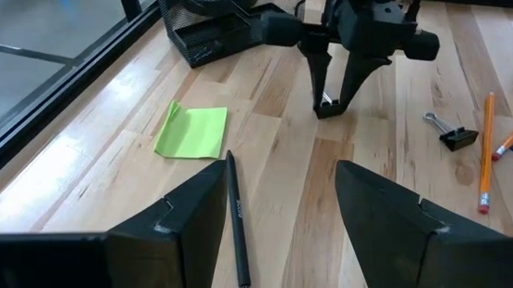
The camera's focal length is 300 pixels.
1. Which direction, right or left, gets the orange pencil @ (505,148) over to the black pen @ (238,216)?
left
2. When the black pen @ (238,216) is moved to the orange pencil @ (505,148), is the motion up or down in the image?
up
